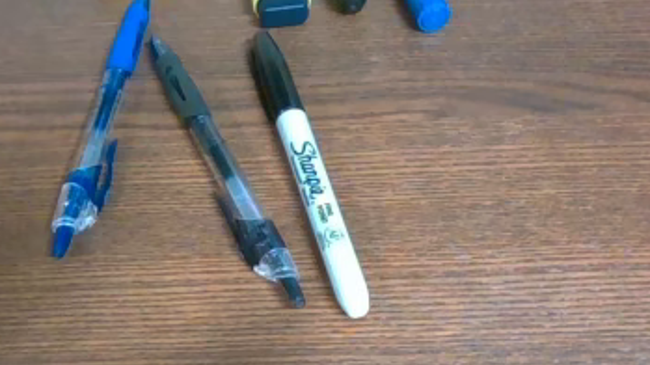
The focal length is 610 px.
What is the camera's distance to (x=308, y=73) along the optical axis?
0.267m

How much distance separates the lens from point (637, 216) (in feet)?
0.755

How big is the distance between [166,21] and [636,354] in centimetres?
23.4

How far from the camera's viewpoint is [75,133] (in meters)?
0.243

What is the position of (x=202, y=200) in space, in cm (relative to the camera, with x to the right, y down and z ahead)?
(-4.7, 0.7, 22.6)

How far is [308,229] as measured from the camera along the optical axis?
0.721 ft

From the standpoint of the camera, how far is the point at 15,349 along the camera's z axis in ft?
0.612

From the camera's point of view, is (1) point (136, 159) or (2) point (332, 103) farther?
(2) point (332, 103)

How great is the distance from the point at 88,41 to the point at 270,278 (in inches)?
5.92

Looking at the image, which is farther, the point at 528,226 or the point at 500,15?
the point at 500,15

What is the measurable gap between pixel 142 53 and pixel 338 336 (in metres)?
0.158

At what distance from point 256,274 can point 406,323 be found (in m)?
0.053

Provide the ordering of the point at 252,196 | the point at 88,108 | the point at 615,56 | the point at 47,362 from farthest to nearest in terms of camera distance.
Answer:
1. the point at 615,56
2. the point at 88,108
3. the point at 252,196
4. the point at 47,362

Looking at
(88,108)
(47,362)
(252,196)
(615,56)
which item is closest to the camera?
(47,362)

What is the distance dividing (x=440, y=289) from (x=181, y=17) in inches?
6.87

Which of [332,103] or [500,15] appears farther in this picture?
[500,15]

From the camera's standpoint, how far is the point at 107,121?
0.786 feet

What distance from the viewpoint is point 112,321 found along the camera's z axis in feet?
0.638

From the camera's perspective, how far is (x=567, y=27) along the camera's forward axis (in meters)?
0.291

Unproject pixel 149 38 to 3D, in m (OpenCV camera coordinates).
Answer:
(-0.081, -0.066, 0.278)

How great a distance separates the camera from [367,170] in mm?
237

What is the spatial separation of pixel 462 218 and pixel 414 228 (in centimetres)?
1.8

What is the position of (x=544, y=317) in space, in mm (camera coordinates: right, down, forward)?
(72, 45, 204)
